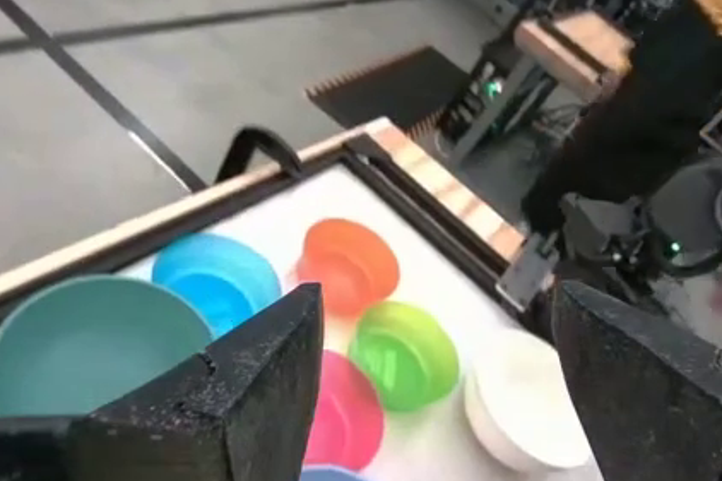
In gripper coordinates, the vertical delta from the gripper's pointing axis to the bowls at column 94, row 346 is 19.0 cm down.
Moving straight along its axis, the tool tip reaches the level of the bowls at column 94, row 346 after 27.0 cm.
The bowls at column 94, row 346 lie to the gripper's left.
